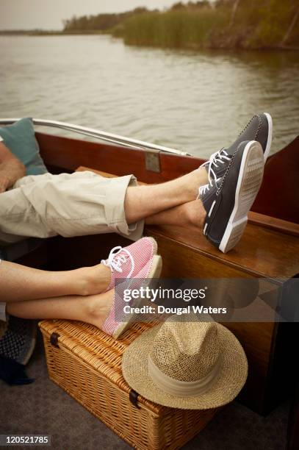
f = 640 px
Under 4 m from the camera, the rolled-up trouser cuff at <120, 209>? Answer: Yes.
Tell me the distance from the viewpoint to the pink sneaker at <120, 303>. Answer: 1.62 m.
Give the depth of the straw hat relative to the camera. Answer: 1.43 m.
How far is the straw hat at <186, 365> to the spot at <79, 211>? Answer: 0.55 m.
What distance is there between the grey sneaker at <232, 196> and the spot at <215, 2>? Answer: 0.77 m.
